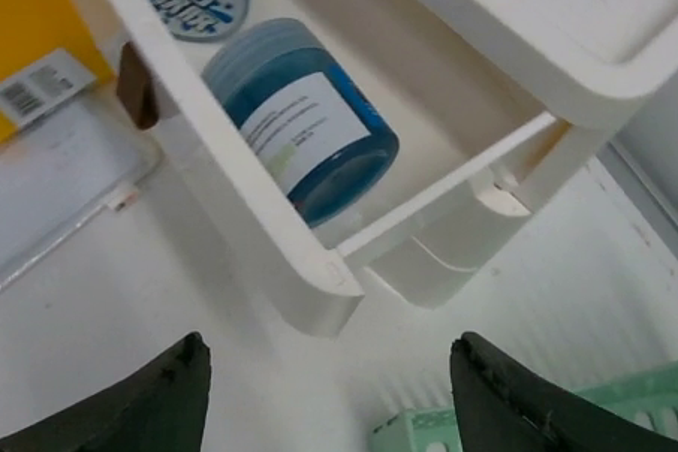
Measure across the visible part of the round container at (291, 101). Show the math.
True size ≈ 8.5 cm
Edge pixels: (241, 35), (363, 194)
Apparent size = √((363 - 241)² + (194 - 35)²) = 200 px
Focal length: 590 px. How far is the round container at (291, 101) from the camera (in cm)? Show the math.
Depth = focal length × true size / apparent size = 590 × 8.5 / 200 = 25.1 cm
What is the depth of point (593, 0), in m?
0.256
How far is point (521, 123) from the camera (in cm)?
29.8
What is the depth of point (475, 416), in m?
0.125
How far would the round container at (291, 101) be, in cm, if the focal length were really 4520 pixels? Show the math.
Depth = focal length × true size / apparent size = 4520 × 8.5 / 200 = 192.1 cm
